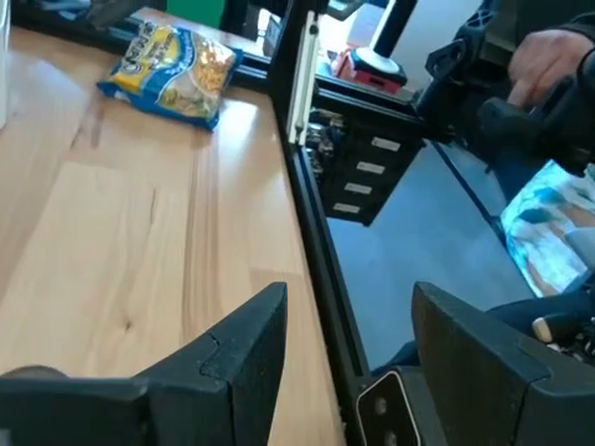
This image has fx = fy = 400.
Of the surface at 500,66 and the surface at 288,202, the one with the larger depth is the surface at 500,66.
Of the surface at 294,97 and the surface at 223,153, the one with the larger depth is the surface at 294,97.
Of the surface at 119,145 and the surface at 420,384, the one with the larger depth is the surface at 119,145.
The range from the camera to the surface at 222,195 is 35.1cm.
